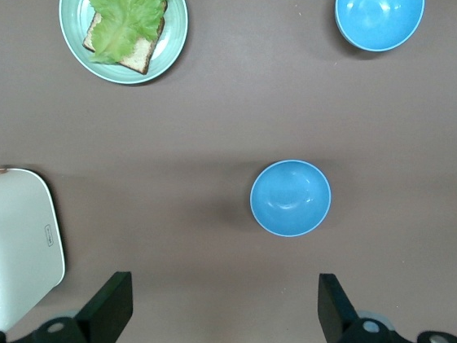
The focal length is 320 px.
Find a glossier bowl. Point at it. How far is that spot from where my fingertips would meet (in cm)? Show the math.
Where the fingertips would meet: at (227, 280), depth ~ 16.4 cm
Glossier bowl: at (380, 5), depth ~ 50.6 cm
Ahead = object depth - fingertip depth = 50.6 - 16.4 = 34.2 cm
Right of the fingertips ~ 22.5 cm
Down from the fingertips ~ -31.3 cm
Straight-line distance = sqrt(ahead**2 + right**2 + down**2) = sqrt(34.2**2 + 22.5**2 + (-31.3)**2) = 51.5 cm
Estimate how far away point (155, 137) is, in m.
0.547
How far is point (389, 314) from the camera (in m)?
0.627
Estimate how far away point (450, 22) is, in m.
0.519
